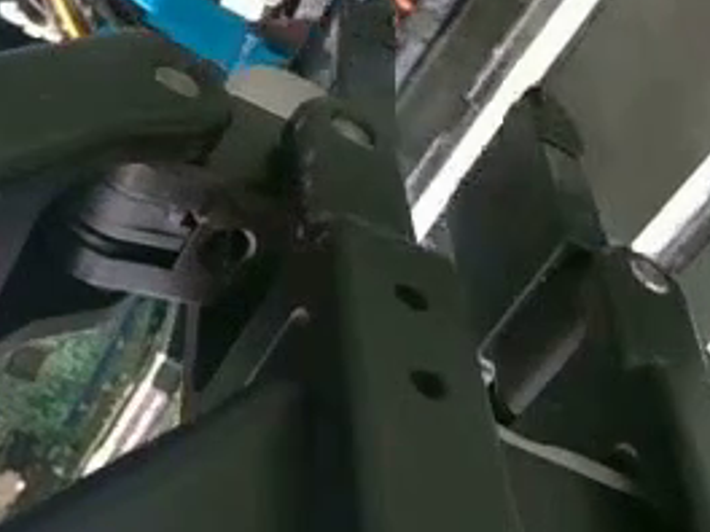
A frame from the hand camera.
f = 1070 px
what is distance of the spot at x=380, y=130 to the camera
about 12.5 cm

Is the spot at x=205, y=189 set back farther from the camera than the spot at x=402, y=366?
yes

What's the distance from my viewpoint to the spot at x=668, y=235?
about 22.0 cm

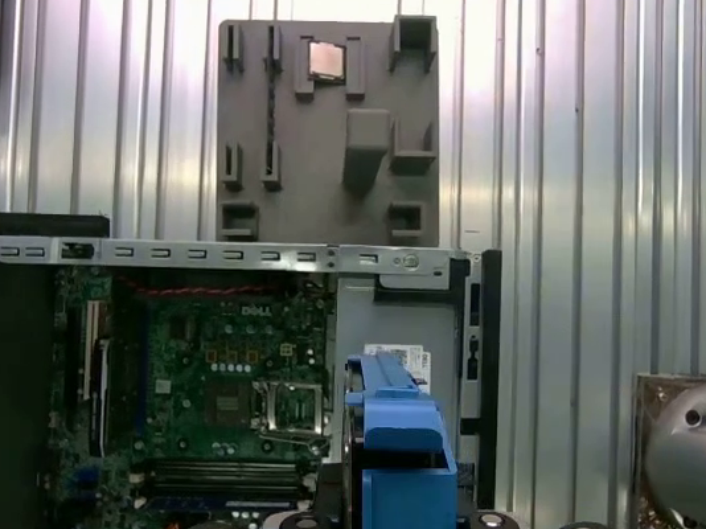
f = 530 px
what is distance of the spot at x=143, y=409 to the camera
about 45.8 cm

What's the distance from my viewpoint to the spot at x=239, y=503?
about 44.6 cm

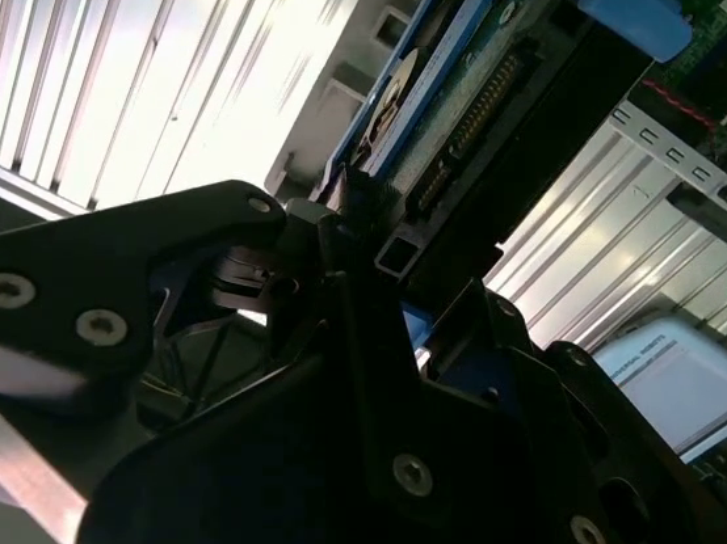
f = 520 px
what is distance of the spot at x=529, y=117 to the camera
about 10.5 cm

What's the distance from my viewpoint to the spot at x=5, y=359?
about 6.5 cm

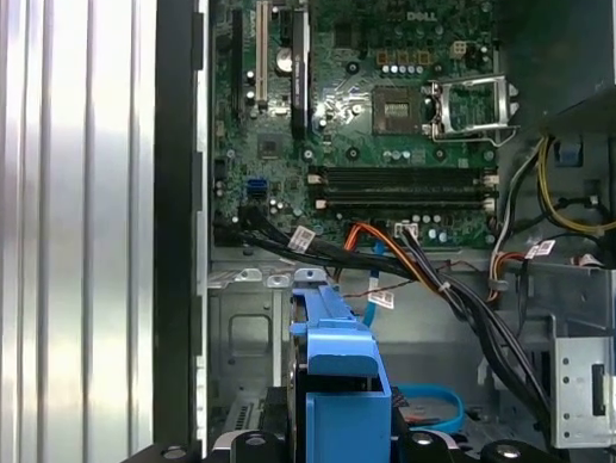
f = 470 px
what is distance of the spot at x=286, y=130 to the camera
about 40.6 cm

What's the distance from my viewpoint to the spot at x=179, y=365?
about 24.3 cm

